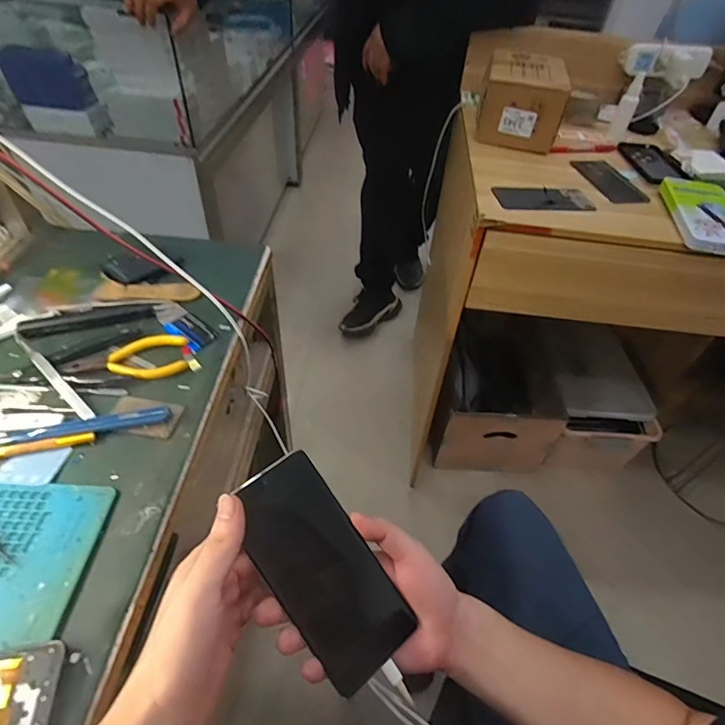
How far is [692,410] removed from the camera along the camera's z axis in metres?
1.266

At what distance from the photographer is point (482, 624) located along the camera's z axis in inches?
13.59

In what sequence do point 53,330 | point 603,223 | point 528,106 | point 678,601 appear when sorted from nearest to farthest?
point 53,330, point 603,223, point 528,106, point 678,601

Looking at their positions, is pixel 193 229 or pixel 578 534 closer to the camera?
pixel 578 534

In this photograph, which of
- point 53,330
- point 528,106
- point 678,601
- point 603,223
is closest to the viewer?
point 53,330

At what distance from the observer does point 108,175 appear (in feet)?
3.788

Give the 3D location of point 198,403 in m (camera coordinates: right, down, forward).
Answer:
(-0.152, 0.039, 0.415)

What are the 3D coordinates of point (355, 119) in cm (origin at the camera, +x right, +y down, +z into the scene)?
(-1.9, -75.7, 141.6)

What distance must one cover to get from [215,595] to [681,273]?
2.401ft

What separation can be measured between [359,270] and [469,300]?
90.1 centimetres

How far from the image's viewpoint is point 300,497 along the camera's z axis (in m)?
0.334

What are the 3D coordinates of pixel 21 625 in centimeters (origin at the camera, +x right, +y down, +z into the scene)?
(-21.7, 16.8, 28.3)

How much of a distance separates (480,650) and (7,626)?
32.4cm

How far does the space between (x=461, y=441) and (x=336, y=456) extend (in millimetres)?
340

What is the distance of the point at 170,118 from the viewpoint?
105.8 cm

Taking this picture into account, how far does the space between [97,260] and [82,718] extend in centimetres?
47.0

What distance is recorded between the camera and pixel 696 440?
129.6cm

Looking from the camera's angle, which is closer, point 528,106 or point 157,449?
point 157,449

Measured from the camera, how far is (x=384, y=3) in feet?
3.861

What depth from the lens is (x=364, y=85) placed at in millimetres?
1338

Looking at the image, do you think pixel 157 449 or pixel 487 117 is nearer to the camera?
pixel 157 449

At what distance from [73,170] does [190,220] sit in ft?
0.940

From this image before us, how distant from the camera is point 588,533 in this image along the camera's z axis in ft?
3.586
